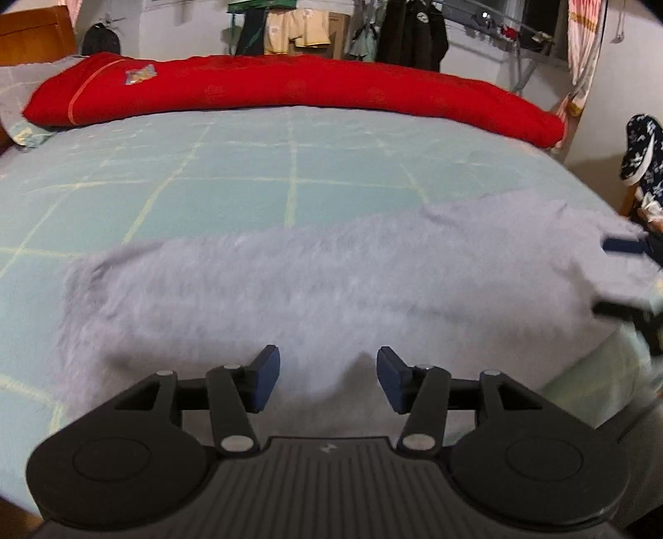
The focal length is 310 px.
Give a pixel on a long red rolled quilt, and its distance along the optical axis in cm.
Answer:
[290,89], 62.4 cm

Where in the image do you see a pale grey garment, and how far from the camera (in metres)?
(290,286), 0.212 metres

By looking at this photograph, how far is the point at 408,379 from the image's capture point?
0.343 feet

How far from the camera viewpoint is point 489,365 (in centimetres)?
18.3

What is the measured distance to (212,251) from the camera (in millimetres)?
231

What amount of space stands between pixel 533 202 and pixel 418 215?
0.228m

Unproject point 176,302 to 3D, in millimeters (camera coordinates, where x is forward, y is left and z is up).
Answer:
(187, 103, -18)

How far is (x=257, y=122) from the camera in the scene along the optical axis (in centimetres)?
53.8

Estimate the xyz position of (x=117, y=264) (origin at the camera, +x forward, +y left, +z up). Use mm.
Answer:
(213, 178, 10)

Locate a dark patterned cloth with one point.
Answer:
[640,158]

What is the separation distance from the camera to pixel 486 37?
1.906 m

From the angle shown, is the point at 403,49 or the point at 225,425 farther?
the point at 403,49

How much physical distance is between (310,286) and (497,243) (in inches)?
8.19

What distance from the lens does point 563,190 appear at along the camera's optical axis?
0.551 m

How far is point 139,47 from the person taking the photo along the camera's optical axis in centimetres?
160.1

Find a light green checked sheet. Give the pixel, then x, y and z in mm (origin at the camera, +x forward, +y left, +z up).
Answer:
(232,166), at (369, 128, 142)

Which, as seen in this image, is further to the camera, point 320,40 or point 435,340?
point 320,40

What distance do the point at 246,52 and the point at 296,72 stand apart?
4.004 feet

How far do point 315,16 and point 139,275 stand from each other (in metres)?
1.917

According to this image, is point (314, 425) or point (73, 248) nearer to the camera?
point (314, 425)

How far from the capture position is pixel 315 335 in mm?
186
